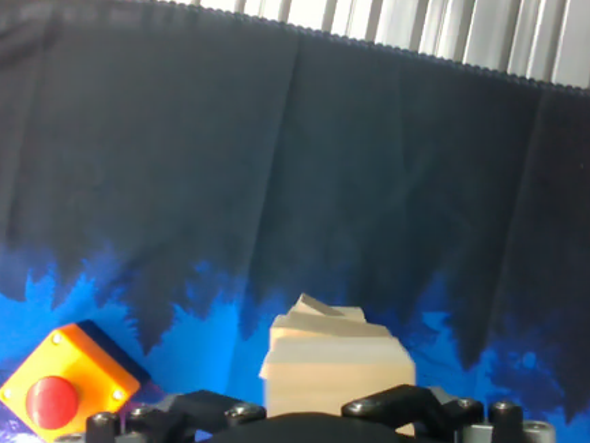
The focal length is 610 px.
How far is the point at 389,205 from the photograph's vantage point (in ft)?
1.82

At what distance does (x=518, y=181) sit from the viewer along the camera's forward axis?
0.55m

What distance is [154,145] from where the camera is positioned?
1.821 ft

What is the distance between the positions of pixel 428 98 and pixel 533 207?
137 millimetres

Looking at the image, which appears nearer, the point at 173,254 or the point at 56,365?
the point at 56,365

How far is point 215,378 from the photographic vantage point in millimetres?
565

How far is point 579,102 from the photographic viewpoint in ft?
1.79

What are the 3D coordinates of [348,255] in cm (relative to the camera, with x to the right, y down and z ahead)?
(4.8, 3.1, 55.7)

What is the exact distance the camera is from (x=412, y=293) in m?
0.56

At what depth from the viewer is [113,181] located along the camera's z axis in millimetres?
557

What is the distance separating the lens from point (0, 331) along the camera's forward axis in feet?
1.86

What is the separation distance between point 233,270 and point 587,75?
14.33 inches

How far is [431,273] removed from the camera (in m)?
0.56

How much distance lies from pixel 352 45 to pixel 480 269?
23.2cm

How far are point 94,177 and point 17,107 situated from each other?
91mm

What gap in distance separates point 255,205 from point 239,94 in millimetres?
99

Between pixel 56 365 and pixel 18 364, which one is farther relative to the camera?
pixel 18 364

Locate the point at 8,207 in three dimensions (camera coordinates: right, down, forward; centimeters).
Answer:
(-25.5, -1.2, 56.0)

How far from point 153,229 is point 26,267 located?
0.12 m

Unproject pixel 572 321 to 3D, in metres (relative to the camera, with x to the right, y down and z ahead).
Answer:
(0.254, 0.091, 0.557)
